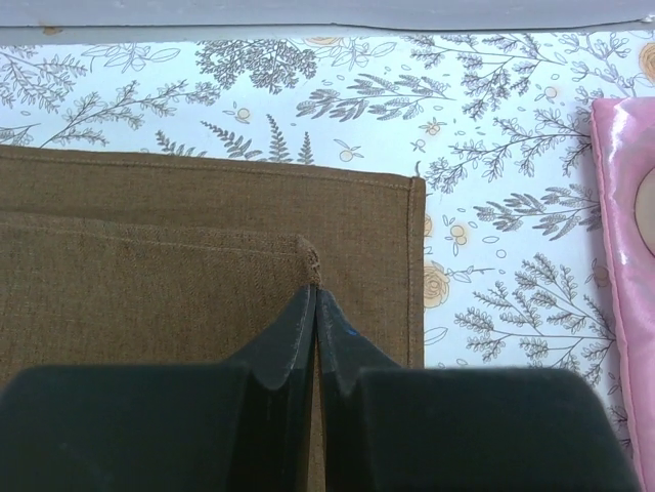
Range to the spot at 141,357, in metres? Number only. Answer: 0.223
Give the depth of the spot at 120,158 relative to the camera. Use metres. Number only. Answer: 0.253
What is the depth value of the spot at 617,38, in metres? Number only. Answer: 0.300
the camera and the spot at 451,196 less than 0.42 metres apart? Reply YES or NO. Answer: YES.
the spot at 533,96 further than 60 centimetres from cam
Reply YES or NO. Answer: NO.
